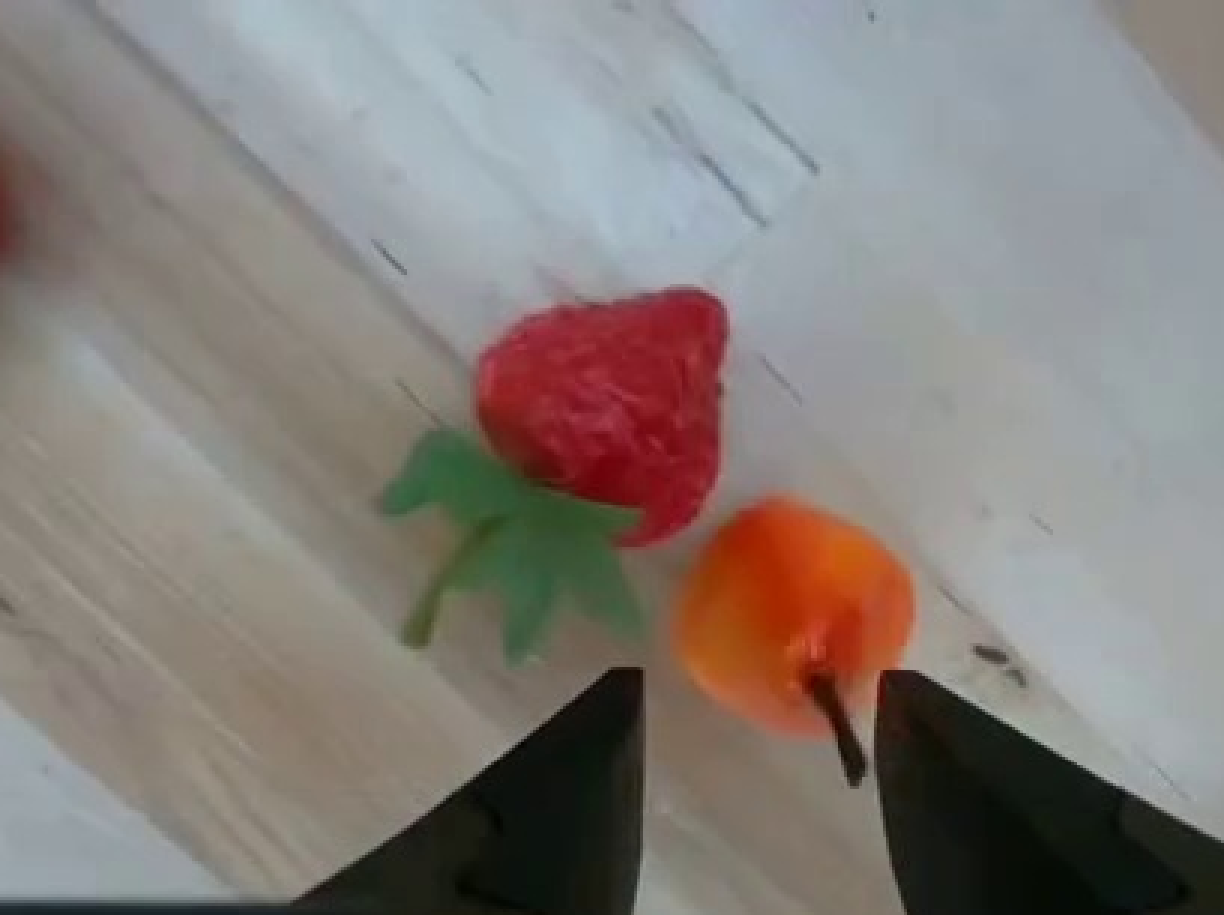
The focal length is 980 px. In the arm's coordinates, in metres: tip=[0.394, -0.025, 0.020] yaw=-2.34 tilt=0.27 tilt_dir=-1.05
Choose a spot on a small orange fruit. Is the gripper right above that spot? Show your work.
Small orange fruit: at (794, 608)
Spot straight below the gripper: (747, 679)
Gap right in the image: about 0.006 m
Gap up in the image: about 0.008 m
Image right, in the arm's axes = (cos(yaw), sin(yaw)) = (cos(-2.34), sin(-2.34)) = (-0.696, -0.718)
Image up, in the arm's axes = (-sin(yaw), cos(yaw)) = (0.718, -0.696)
Move = gap right * image right + gap up * image up = 0.006 * (-0.696, -0.718) + 0.008 * (0.718, -0.696) = (0.002, -0.010) m
Goal = tip + move = (0.394, -0.025) + (0.002, -0.010) = (0.396, -0.035) m
Distance to move = sqrt(0.002^2 + (-0.010)^2) = 0.010 m
Lined up (within 0.02 m)? 0.010 < 0.02, so yes
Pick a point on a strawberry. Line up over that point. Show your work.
Strawberry: at (606, 402)
Spot straight below the gripper: (747, 679)
Gap right in the image: about -0.018 m
Gap up in the image: about 0.034 m
Image right, in the arm's axes = (cos(yaw), sin(yaw)) = (cos(-2.34), sin(-2.34)) = (-0.696, -0.718)
Image up, in the arm's axes = (-sin(yaw), cos(yaw)) = (0.718, -0.696)
Move = gap right * image right + gap up * image up = -0.018 * (-0.696, -0.718) + 0.034 * (0.718, -0.696) = (0.037, -0.011) m
Goal = tip + move = (0.394, -0.025) + (0.037, -0.011) = (0.431, -0.036) m
Distance to move = sqrt(0.037^2 + (-0.011)^2) = 0.039 m
Lined up already (within 0.02 m)? 0.039 >= 0.02, so no
